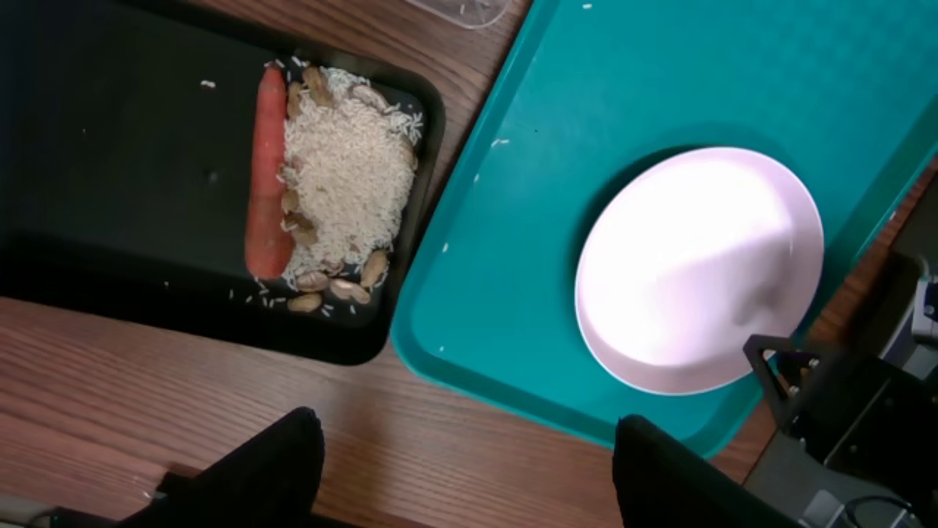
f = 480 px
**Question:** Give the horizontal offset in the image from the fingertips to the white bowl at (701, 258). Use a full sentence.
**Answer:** Relative to the jaws, the side-to-side position of the white bowl at (701, 258) is 6.8 in to the right.

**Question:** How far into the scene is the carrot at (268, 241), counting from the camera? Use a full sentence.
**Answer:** As far as I can tell, the carrot at (268, 241) is 11.4 in from the camera.

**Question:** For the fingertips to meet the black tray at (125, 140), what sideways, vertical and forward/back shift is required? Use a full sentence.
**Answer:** Expressed in the hand's own frame, the displacement to the black tray at (125, 140) is 8.3 in to the left, 0.5 in up and 8.8 in forward.

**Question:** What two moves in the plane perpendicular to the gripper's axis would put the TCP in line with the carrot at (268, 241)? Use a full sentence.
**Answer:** To center the carrot at (268, 241) on the tool axis, the gripper moves 4.8 in to the left and 1.7 in down.

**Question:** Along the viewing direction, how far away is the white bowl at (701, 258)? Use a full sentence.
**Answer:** In this image, the depth of the white bowl at (701, 258) is roughly 13.9 in.

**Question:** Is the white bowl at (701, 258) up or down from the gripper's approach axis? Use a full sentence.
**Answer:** In the gripper's frame, pointing straight at the white bowl at (701, 258) requires the gripper to move down.

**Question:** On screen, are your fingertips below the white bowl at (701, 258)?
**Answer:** Yes.

